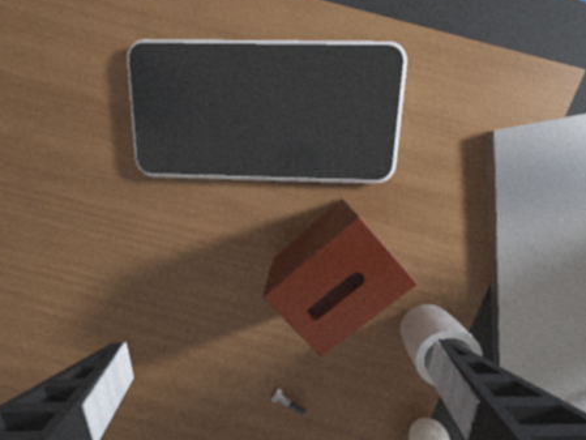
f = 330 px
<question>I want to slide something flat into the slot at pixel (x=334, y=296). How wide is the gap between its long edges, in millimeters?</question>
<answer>about 8 millimetres</answer>
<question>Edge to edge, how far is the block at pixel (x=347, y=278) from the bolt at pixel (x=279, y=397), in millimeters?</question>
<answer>about 71 millimetres</answer>
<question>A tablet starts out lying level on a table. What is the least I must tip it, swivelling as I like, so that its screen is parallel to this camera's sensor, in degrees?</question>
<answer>about 11 deg</answer>
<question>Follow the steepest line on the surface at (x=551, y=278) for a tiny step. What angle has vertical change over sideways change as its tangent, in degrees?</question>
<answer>about 0 deg</answer>
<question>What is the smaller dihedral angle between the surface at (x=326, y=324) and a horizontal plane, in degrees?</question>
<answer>about 1 deg</answer>
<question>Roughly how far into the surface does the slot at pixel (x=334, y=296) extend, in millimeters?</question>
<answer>about 7 millimetres</answer>
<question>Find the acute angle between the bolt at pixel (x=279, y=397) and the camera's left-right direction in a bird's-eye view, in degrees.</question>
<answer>about 35 deg</answer>
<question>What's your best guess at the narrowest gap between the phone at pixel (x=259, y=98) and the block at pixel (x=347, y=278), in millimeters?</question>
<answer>about 10 millimetres</answer>
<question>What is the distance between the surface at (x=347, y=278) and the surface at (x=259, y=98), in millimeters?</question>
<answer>about 114 millimetres</answer>
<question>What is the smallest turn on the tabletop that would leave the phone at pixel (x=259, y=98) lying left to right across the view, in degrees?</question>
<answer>about 2 deg</answer>
